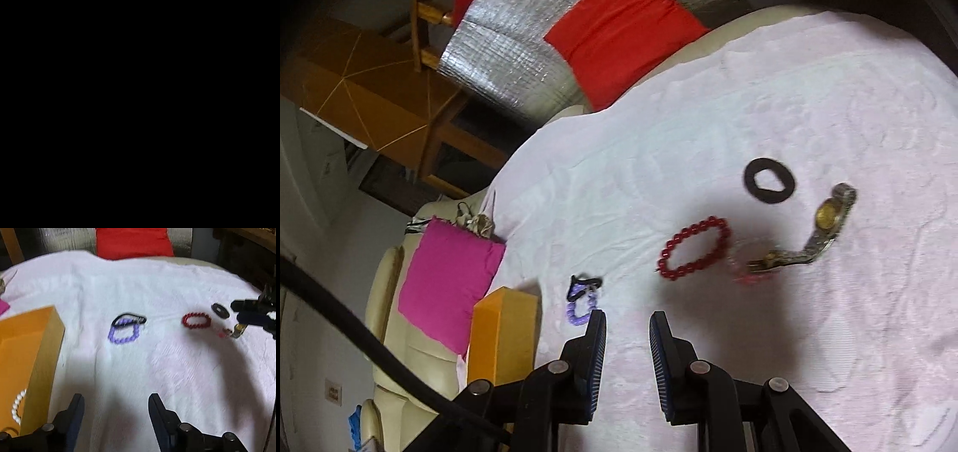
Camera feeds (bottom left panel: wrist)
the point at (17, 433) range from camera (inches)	6
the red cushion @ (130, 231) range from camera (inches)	28
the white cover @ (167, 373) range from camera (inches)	9
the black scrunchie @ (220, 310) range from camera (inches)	14
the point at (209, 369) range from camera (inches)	9
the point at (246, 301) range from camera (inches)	7
